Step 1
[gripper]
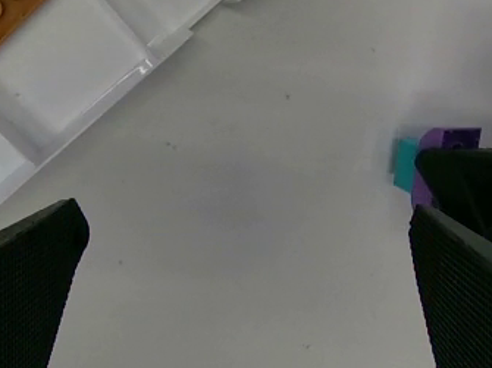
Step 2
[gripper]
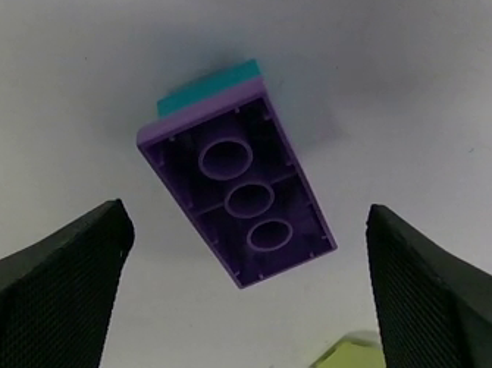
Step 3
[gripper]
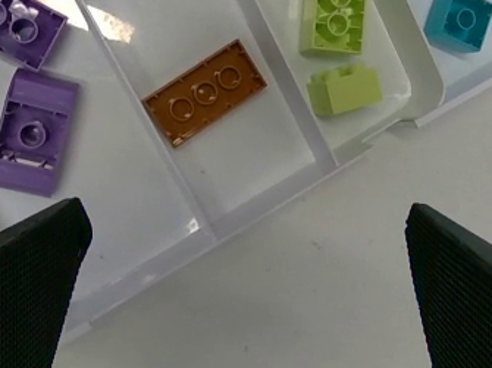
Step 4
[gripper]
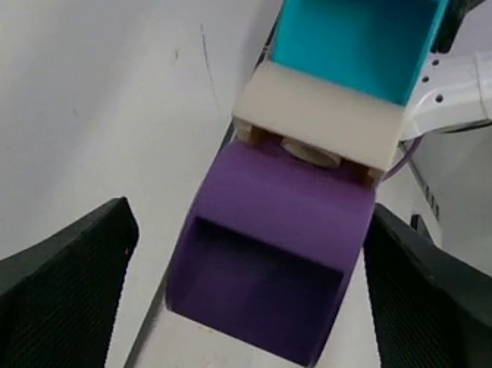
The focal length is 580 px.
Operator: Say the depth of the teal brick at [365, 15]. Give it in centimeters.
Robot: Roughly 11.9 cm from the viewpoint.
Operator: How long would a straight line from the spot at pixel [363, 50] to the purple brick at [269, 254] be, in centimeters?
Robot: ~4.7 cm
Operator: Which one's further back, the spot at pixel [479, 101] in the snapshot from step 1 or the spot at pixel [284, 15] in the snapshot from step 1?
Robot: The spot at pixel [479, 101] in the snapshot from step 1, it's more distant.
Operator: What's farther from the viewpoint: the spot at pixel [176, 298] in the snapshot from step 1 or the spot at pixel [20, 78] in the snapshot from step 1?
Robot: That's the spot at pixel [176, 298] in the snapshot from step 1.
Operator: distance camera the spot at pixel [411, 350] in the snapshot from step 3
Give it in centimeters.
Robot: Close to 39.2 cm.
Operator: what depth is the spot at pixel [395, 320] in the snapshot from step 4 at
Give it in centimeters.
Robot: 11.3 cm, roughly.
